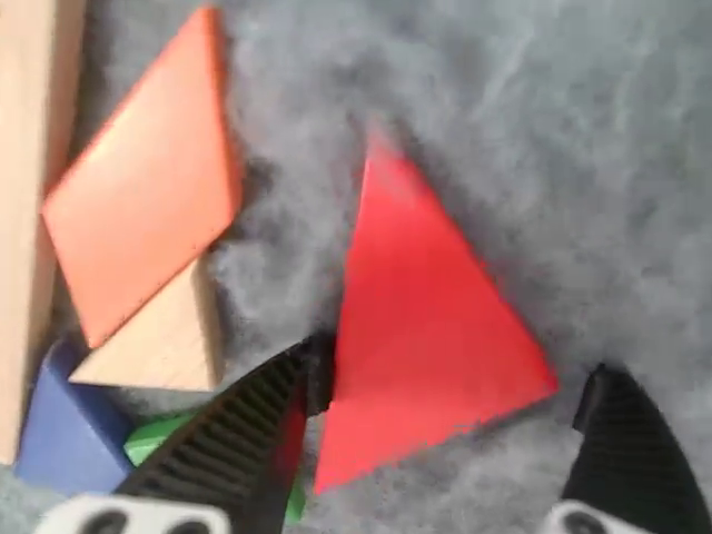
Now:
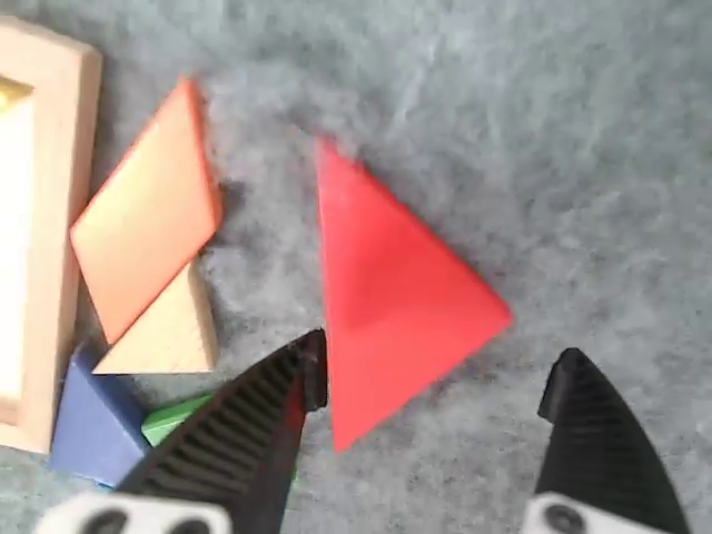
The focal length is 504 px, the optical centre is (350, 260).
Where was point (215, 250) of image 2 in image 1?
[230, 246]
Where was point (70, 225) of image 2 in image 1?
[43, 198]
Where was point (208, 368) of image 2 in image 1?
[210, 387]
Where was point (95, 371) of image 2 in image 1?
[71, 378]
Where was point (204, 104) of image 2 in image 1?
[229, 43]
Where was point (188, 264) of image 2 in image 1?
[195, 260]
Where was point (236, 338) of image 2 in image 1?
[247, 353]
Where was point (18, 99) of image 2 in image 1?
out of view
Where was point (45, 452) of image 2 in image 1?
[9, 461]
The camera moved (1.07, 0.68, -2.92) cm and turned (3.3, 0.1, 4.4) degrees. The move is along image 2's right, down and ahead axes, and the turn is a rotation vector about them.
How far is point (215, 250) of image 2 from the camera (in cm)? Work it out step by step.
Match in image 1: (230, 246)
Lens distortion: small
With the camera's turn undone = (230, 246) rotated by (-3.3, -0.1, -4.4) degrees = (229, 284)
Disparity in y = 284 − 250 = 34 px
Pixels from centre = 284 − 260 = 24 px
Depth = (focal length × move down − pixels from centre × move ahead) ÷ disparity = (504 × 0.68 − 24 × (-2.92)) ÷ 34 = (342.72 − (-70.08)) ÷ 34 = 412.8 ÷ 34 = 12.1 cm
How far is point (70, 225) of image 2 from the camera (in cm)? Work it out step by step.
Match in image 1: (43, 198)
Lens distortion: small
With the camera's turn undone = (43, 198) rotated by (-3.3, -0.1, -4.4) degrees = (40, 251)
Disparity in x = 40 − 70 = -30 px
Pixels from centre = 40 − 350 = -310 px
Depth = (focal length × move right − pixels from centre × move ahead) ÷ disparity = (504 × 1.07 − (-310) × (-2.92)) ÷ (-30) = (539.28 − 905.2) ÷ (-30) = -365.92 ÷ (-30) = 12.2 cm
